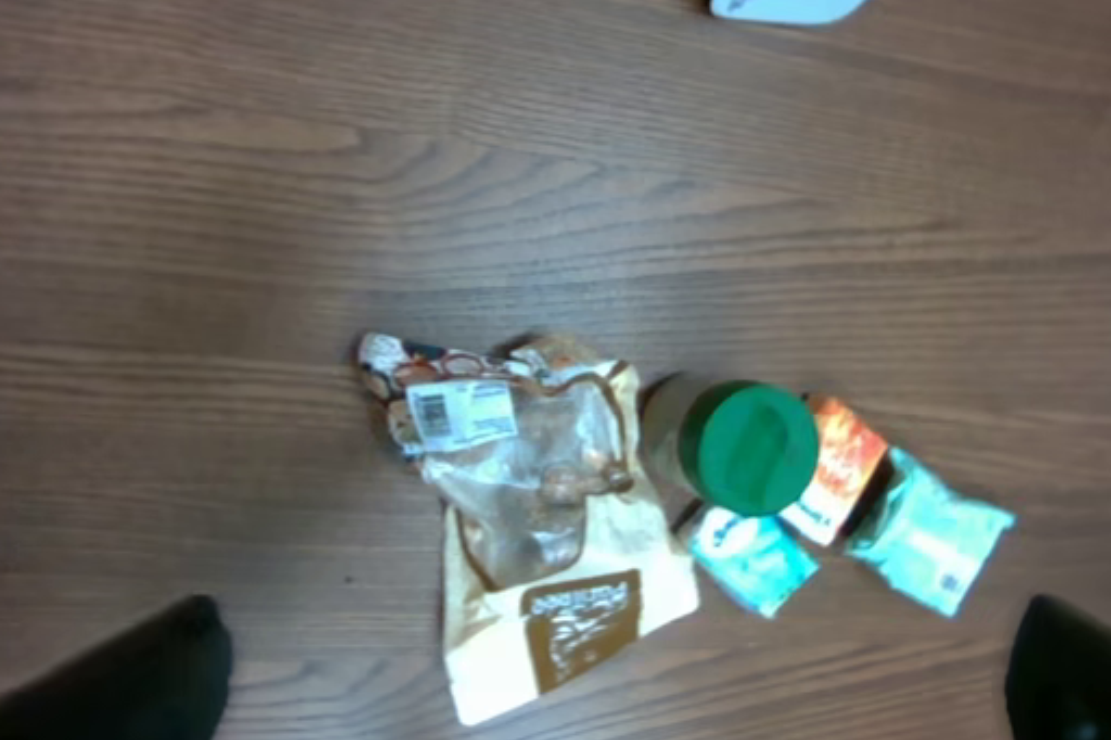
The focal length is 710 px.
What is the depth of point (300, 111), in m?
0.355
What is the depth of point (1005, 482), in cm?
48.6
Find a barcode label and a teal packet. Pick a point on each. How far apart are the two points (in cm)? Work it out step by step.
Barcode label: pixel (461, 409), depth: about 34.6 cm
Teal packet: pixel (925, 541), depth: about 43.8 cm
Difference in the image plane: about 28.7 cm
Depth difference = 43.8 - 34.6 = 9.2 cm
Straight-line distance = sqrt(difference in the image plane^2 + depth difference^2) = sqrt(28.7^2 + 9.2^2) = 30.1 cm
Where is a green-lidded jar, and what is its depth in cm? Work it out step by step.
Location: (732, 443)
Opposite edges: (709, 501), (749, 380)
Apparent size = sqrt((749 - 709)^2 + (501 - 380)^2) = 127 px
Physical size: about 6.1 cm
Distance from the camera = focal length * physical size / apparent size = 710 * 6.1 / 127 = 34.1 cm
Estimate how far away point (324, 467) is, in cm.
37.5
